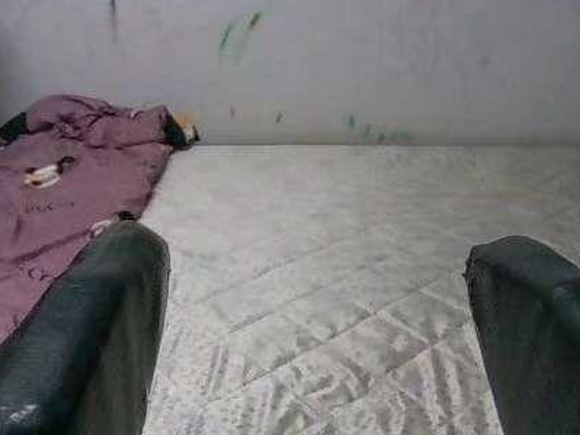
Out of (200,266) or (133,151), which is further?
(133,151)

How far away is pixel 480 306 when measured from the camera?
102mm

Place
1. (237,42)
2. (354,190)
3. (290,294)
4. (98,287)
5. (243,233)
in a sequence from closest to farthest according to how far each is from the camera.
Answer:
(98,287)
(290,294)
(243,233)
(354,190)
(237,42)

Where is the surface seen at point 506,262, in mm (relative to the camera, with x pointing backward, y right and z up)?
(-92, 34, -7)

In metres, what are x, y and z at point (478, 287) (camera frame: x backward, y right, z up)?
(-0.102, 0.033, -0.013)

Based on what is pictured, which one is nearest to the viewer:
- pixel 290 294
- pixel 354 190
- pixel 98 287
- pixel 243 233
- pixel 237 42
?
pixel 98 287

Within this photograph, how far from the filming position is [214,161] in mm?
1391

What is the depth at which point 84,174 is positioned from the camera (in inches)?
48.44

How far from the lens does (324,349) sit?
742mm

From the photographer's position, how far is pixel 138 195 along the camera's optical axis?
115.7cm

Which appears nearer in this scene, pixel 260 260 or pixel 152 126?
pixel 260 260

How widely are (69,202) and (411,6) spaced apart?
2.910 ft

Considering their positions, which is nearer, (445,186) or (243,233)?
(243,233)

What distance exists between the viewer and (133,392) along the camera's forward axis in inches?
3.14

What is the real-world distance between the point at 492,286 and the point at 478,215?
1049 mm

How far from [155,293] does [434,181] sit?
120.1cm

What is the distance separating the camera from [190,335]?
775 millimetres

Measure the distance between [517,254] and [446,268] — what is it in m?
0.855

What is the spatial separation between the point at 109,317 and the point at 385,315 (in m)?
0.765

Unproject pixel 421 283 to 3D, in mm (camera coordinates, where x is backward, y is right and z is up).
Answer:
(-877, 200, -101)

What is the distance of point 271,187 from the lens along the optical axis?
4.059 feet

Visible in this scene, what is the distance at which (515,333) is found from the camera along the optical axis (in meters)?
0.086

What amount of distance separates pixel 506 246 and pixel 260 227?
0.969 metres
